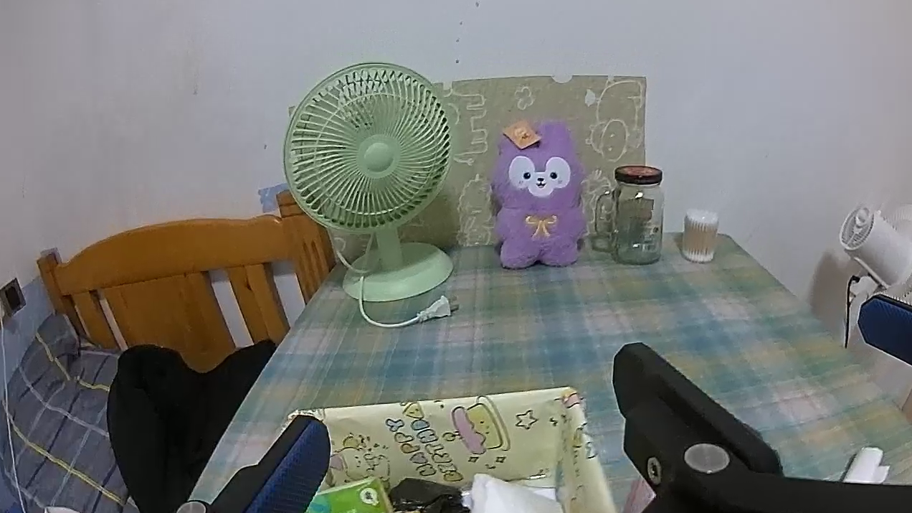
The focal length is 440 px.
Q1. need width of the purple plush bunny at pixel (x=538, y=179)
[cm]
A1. 12.7 cm

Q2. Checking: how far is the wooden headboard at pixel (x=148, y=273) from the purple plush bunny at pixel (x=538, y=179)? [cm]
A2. 84.2 cm

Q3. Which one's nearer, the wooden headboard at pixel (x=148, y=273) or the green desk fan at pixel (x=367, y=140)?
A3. the green desk fan

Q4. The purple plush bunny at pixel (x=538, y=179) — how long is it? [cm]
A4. 18.2 cm

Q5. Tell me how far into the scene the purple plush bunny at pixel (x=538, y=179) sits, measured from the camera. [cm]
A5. 63.4 cm

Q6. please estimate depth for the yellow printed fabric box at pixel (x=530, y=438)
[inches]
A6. 11.3 in

